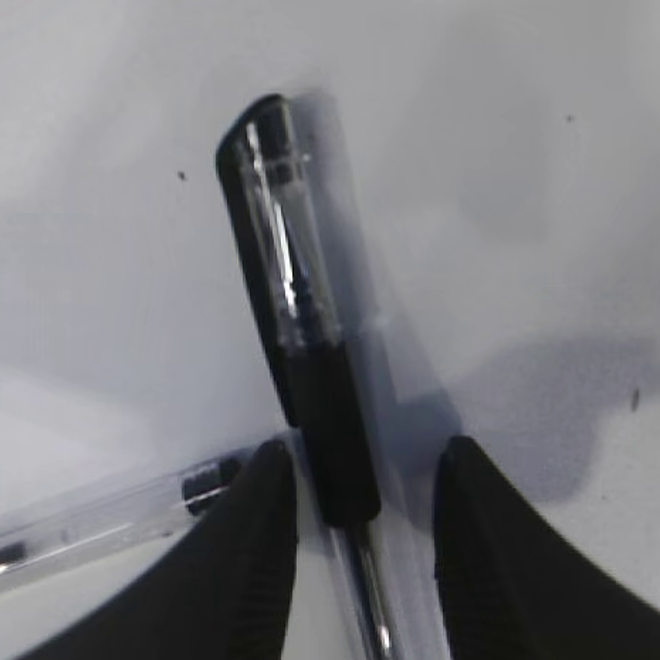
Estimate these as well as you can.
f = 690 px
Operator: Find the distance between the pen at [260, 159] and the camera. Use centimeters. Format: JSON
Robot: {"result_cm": 10.1}
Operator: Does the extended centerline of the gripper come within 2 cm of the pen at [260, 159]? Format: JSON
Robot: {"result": false}
